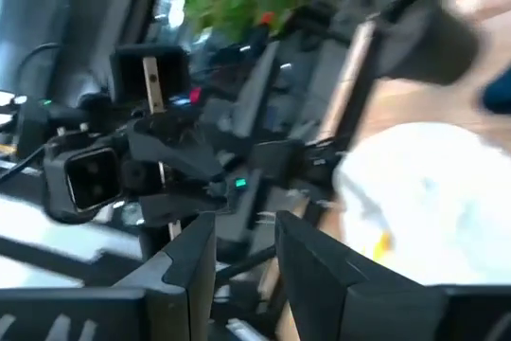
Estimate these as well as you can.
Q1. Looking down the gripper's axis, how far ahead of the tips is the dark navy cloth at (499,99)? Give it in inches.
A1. ~8.7 in

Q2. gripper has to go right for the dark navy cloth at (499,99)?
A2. Yes

